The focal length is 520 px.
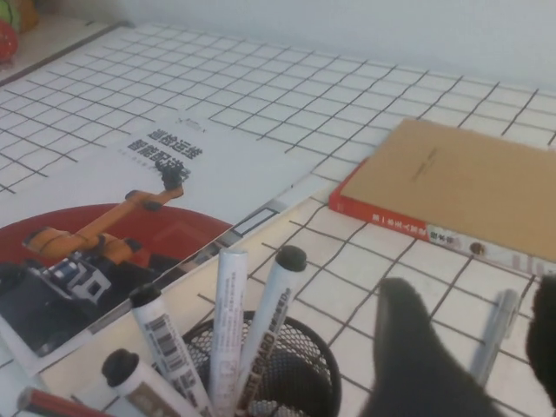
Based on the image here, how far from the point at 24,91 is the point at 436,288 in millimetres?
727

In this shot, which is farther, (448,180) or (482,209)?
(448,180)

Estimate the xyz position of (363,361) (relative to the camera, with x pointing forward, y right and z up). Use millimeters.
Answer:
(369, 65, -103)

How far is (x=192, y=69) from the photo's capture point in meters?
0.849

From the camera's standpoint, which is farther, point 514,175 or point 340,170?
point 340,170

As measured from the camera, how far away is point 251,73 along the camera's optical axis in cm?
80.5

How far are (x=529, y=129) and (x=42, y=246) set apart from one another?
516mm

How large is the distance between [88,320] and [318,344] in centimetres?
32.7

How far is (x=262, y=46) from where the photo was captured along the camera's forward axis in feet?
2.938

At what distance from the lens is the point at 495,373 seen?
350mm

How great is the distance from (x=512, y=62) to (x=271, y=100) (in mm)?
310

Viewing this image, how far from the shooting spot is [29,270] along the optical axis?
1.393 ft

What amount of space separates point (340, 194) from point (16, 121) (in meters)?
0.511

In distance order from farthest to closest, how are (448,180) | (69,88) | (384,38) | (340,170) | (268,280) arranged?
(69,88), (384,38), (340,170), (448,180), (268,280)

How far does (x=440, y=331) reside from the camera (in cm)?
38.3

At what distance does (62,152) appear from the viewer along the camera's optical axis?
0.661m

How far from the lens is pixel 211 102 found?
73.5cm

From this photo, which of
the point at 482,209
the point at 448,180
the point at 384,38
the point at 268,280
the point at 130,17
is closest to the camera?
the point at 268,280

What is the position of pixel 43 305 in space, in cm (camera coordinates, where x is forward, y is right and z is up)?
(39.2, -16.9, -6.8)

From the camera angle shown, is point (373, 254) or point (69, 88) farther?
point (69, 88)

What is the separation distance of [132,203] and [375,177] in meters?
0.232

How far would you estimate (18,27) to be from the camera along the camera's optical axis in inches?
43.21

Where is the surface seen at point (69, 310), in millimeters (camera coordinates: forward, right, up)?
(385, -146, -70)
